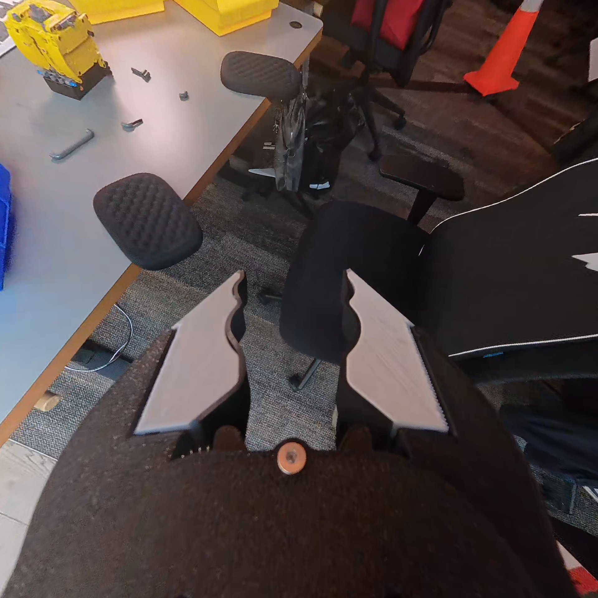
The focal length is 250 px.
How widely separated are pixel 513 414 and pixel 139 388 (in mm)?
1003

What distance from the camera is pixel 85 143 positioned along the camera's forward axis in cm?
47.3

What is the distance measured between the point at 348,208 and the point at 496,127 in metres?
1.991

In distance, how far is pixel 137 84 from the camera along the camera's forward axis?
1.786 ft

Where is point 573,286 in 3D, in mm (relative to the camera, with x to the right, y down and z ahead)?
(427, -20, 390)

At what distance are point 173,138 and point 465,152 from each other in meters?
1.978

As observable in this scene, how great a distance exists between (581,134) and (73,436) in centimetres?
229.1

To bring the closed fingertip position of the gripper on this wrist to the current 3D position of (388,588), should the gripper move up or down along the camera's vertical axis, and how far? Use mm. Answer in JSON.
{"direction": "down", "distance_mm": 57}

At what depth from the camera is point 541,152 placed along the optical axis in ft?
6.122

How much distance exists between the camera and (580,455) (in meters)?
0.592

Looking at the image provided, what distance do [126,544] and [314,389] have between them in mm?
1062

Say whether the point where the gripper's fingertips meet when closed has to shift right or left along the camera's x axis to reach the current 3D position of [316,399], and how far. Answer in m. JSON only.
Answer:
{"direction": "right", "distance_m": 0.071}

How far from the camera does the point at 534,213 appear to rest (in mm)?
483

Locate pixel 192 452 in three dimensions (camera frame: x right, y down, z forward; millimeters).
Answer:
(-26, 37, 60)

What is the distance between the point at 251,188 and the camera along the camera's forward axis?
4.331ft

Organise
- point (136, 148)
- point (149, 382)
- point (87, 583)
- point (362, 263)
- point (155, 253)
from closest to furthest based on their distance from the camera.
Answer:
1. point (87, 583)
2. point (149, 382)
3. point (155, 253)
4. point (136, 148)
5. point (362, 263)

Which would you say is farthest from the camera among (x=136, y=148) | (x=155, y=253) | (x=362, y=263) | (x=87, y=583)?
(x=362, y=263)

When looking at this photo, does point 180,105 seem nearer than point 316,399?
Yes

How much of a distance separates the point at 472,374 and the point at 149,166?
0.782m

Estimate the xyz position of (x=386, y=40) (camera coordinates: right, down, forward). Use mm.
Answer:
(391, -1160, 1127)

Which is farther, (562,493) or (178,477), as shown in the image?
(562,493)

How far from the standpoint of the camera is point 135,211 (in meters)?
0.421

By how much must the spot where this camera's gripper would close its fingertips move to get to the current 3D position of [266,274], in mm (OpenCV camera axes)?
(-156, -103, 1038)

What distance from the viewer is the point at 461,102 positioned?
1.930 metres

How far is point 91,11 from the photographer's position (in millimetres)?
559

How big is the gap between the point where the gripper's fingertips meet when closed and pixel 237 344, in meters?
0.075

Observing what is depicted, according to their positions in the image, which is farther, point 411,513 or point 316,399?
point 316,399
